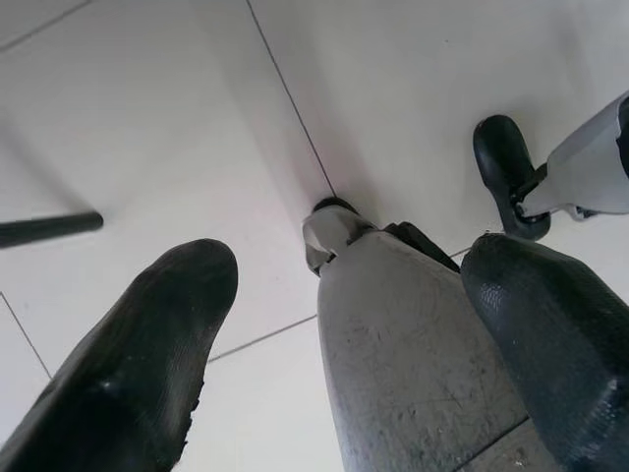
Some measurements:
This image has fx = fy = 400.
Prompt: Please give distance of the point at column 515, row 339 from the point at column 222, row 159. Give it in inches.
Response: 21.6 inches.

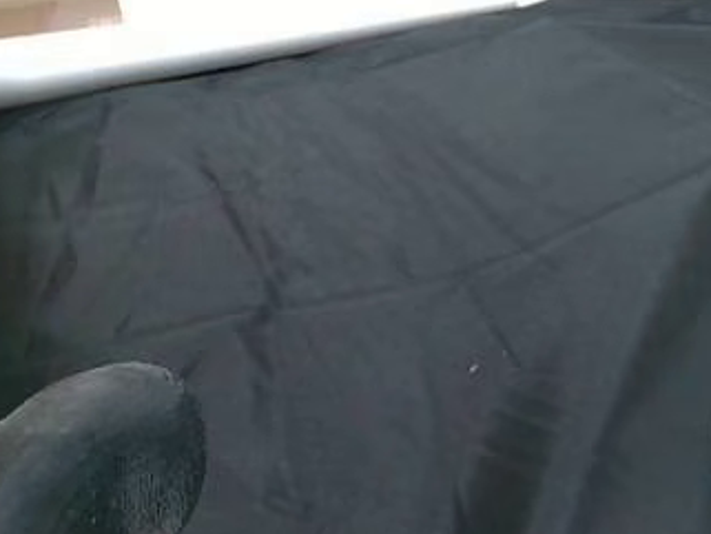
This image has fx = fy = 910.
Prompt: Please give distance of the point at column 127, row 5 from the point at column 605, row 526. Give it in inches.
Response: 18.1 inches.

